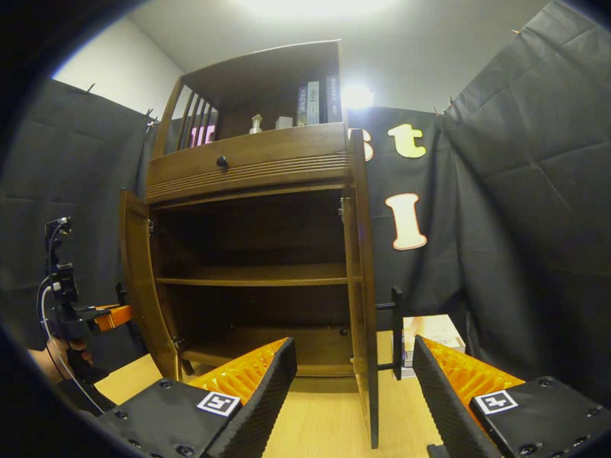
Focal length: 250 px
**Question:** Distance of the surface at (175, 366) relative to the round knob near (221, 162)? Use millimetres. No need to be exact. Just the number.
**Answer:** 649

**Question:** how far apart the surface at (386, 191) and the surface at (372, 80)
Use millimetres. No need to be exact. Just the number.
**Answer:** 920

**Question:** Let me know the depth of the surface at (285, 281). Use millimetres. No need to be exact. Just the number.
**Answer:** 504

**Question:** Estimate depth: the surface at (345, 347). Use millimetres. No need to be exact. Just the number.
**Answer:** 645

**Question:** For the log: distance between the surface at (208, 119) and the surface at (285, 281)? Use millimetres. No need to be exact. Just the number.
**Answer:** 851

